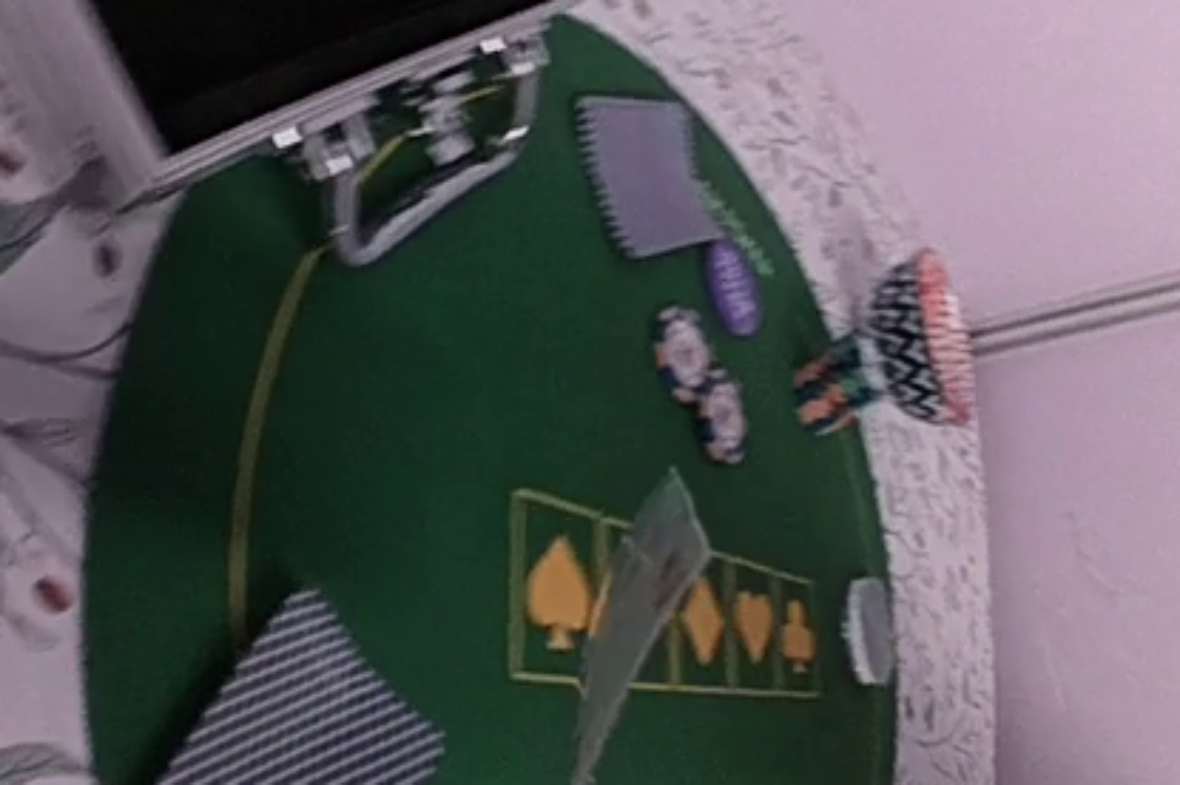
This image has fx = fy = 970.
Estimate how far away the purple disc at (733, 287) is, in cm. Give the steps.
Real size ≈ 4.7 cm
Endpoints: (717, 240), (750, 337)
Apparent size = √((750 - 717)² + (337 - 240)²) = 102 px
Depth = focal length · real size / apparent size = 970 · 4.7 / 102 = 44.7 cm
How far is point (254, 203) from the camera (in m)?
0.223
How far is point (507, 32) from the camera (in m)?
0.272
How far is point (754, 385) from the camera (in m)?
0.441
